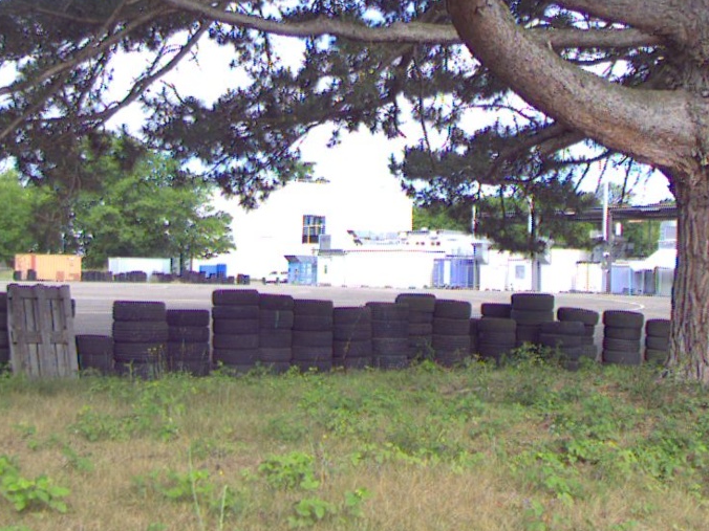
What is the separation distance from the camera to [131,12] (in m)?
8.65

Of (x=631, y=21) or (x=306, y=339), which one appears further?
(x=306, y=339)

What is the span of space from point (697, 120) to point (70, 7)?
19.1 feet

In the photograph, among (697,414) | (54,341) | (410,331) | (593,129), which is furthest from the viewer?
(410,331)

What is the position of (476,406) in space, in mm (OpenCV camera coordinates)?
(977, 1127, 8747)

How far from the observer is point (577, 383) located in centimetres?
1021

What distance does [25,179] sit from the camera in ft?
38.4

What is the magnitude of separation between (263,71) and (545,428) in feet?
22.7

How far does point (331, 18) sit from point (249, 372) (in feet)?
12.7

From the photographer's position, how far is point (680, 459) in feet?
23.4

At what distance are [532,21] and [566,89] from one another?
1.28m

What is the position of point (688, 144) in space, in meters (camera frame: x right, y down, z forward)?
(3.01, -1.08, 9.90)

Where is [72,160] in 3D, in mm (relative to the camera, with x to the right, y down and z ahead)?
(-2760, -990, 9838)

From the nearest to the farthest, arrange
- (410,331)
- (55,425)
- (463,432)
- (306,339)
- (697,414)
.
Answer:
(55,425), (463,432), (697,414), (306,339), (410,331)

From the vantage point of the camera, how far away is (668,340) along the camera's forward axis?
10.2 meters

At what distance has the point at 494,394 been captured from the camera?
9.64m

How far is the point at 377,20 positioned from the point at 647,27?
2553 millimetres

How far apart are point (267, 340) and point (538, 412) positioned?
5678 mm

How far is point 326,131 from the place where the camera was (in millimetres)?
14378

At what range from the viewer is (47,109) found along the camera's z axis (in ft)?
33.1

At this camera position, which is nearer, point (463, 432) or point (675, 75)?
point (463, 432)

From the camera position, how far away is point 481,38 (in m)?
8.23

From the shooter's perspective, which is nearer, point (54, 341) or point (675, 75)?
point (675, 75)
